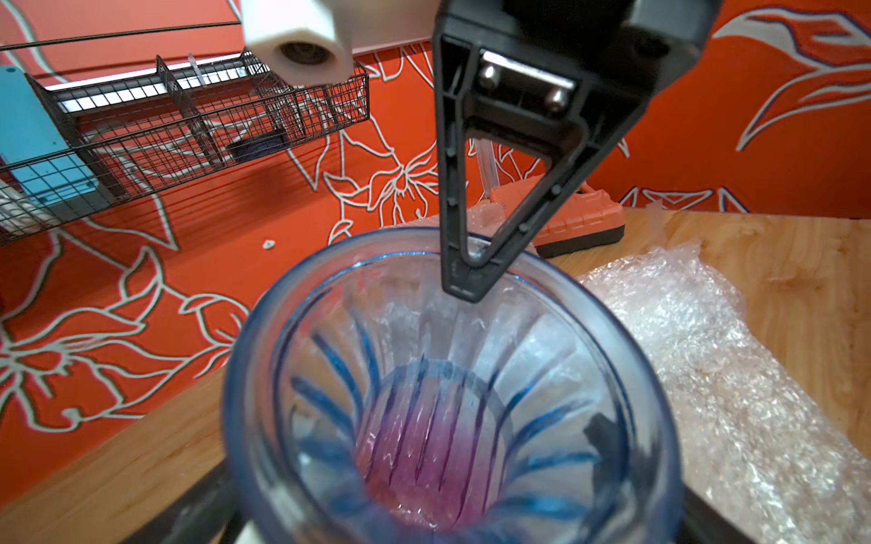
What's the distance from the claw tips to the bubble wrap at pixel [778, 471]?
25.4 cm.
